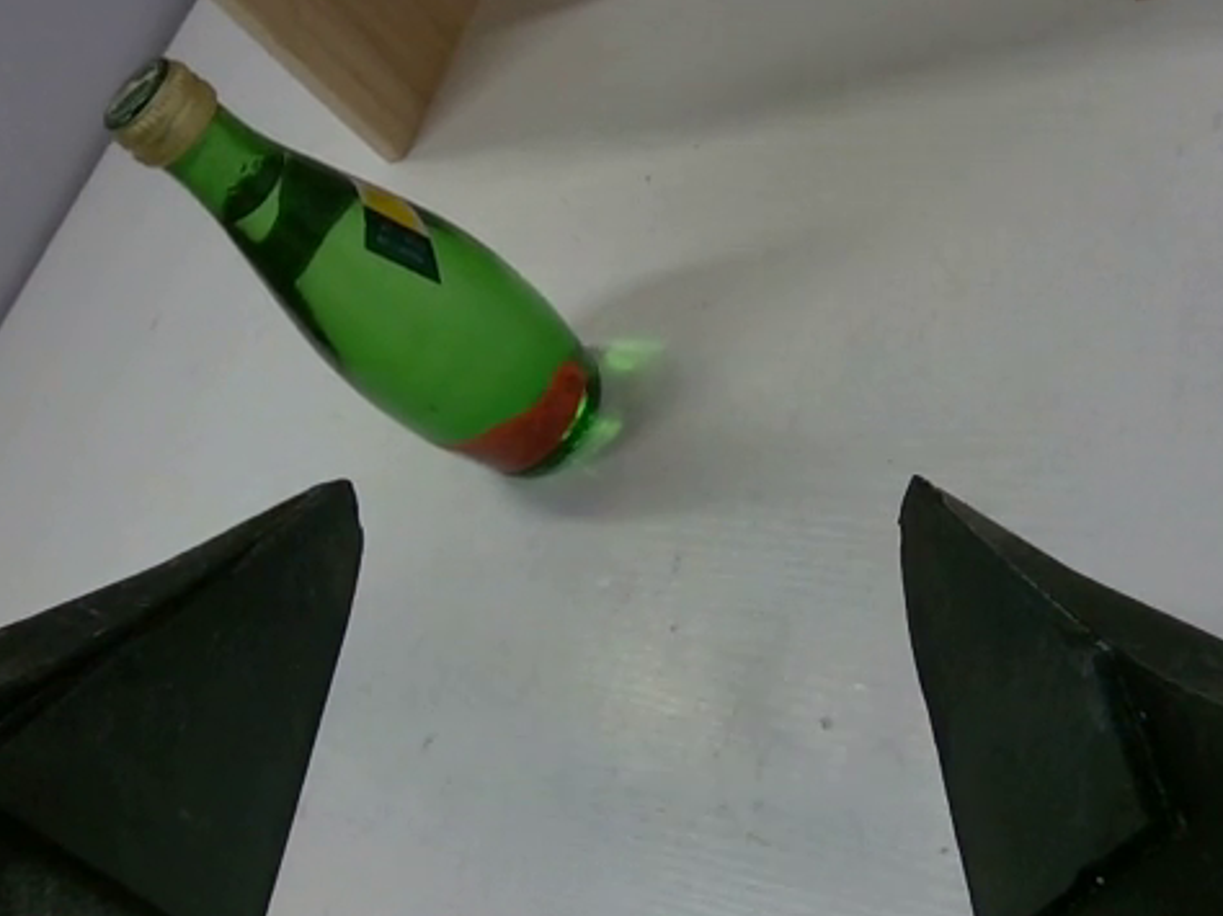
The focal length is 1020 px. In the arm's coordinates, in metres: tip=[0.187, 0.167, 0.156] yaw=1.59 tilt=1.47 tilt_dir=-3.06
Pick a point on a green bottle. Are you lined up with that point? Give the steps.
Green bottle: at (424, 321)
Going straight down, the gripper lands at: (958, 748)
Error right in the image ≈ -0.125 m
Error up in the image ≈ 0.126 m
Image right, in the arm's axes = (cos(yaw), sin(yaw)) = (cos(1.59), sin(1.59)) = (-0.019, 1.000)
Image up, in the arm's axes = (-sin(yaw), cos(yaw)) = (-1.000, -0.019)
Move = error right × image right + error up × image up = -0.125 × (-0.019, 1.000) + 0.126 × (-1.000, -0.019) = (-0.124, -0.127) m
New position = tip + move = (0.187, 0.167) + (-0.124, -0.127) = (0.063, 0.040) m
Length of the move = √((-0.124)² + (-0.127)²) = 0.177 m
Lined up (within 0.02 m)? 0.177 ≥ 0.02, so no
